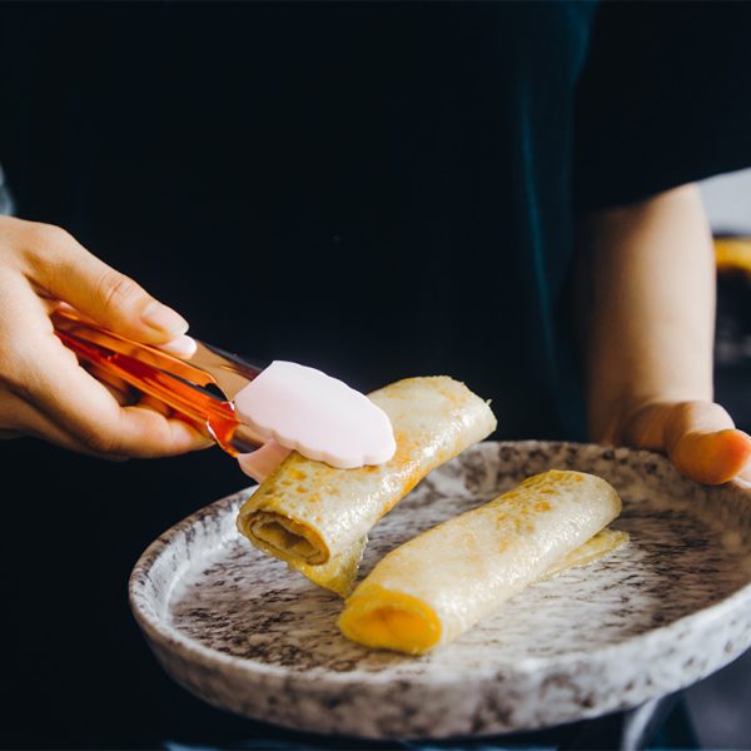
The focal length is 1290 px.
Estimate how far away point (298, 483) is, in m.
0.441
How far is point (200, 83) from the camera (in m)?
0.583
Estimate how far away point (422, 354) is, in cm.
61.7
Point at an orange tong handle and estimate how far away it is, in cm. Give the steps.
Pixel: (160, 387)
Edge pixels: (55, 331), (233, 426)
Apparent size = √((233 − 55)² + (426 − 331)²) = 202 px
Physical size ≈ 7.6 cm
Distance = focal length × physical size / apparent size = 1290 × 7.6 / 202 = 48.5 cm
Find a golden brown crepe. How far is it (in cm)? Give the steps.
Pixel: (480, 561)
Edge pixels: (344, 633), (615, 491)
Apparent size = √((615 − 344)² + (633 − 491)²) = 306 px
Physical size ≈ 10.4 cm
Distance = focal length × physical size / apparent size = 1290 × 10.4 / 306 = 43.8 cm
